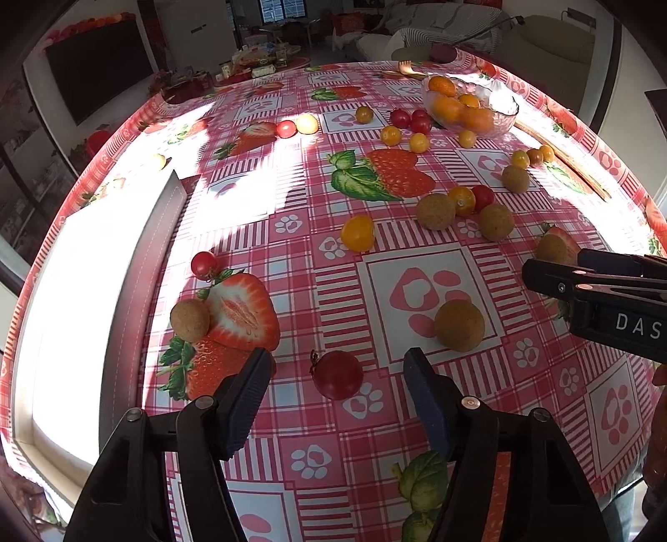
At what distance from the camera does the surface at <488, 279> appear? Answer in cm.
14.1
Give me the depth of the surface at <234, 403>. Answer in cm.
7.6
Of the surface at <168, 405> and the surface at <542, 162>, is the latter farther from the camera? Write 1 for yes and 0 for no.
1
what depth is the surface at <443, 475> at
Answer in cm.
9.0
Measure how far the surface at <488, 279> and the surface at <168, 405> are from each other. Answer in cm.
21.0
